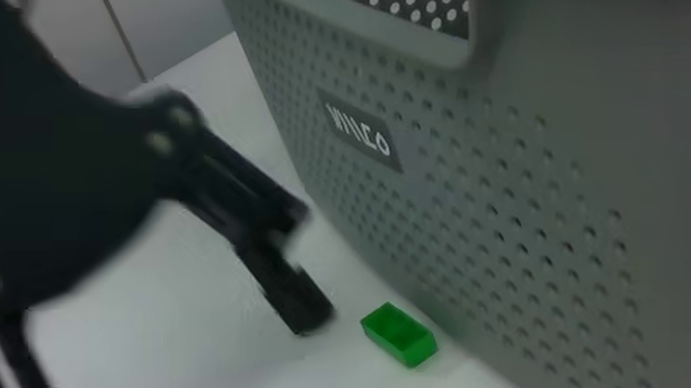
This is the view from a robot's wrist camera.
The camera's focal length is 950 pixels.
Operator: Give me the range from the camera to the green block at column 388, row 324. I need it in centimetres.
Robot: 39.6 centimetres
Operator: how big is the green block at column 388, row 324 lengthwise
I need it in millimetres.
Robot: 32 millimetres
